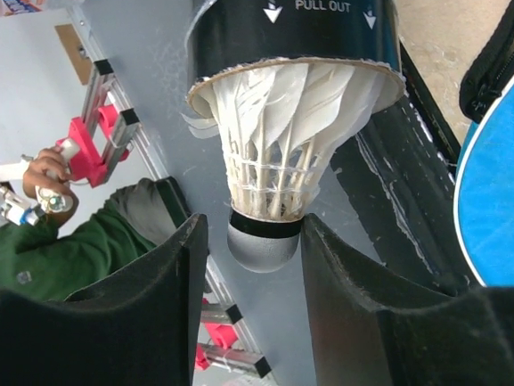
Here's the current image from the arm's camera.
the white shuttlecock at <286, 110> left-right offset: right: 0.009 m
